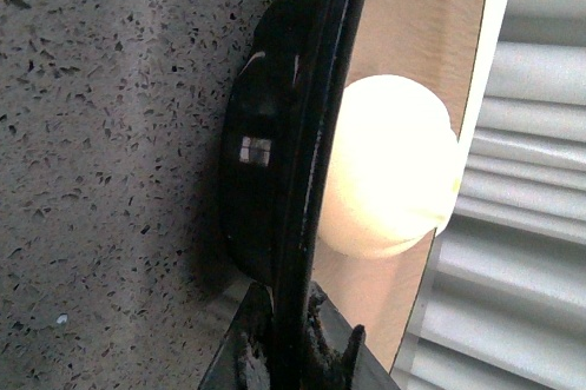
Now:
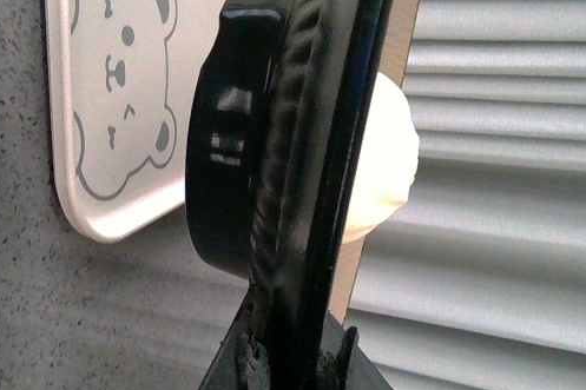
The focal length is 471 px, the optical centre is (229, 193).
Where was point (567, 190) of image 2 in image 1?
out of view
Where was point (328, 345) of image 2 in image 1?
on the gripper
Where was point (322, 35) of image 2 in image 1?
on the gripper
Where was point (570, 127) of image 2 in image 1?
out of view
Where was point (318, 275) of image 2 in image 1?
on the gripper
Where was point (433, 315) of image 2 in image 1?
out of view
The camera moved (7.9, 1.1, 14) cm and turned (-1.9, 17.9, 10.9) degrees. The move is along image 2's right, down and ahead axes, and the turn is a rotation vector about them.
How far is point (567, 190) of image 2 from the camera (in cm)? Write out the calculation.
Match in image 1: out of view, so can't triangulate
Estimated depth ≈ 43.3 cm
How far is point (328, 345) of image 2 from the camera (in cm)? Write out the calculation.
Match in image 1: it moves with the camera, so can't triangulate
Estimated depth ≈ 7.7 cm
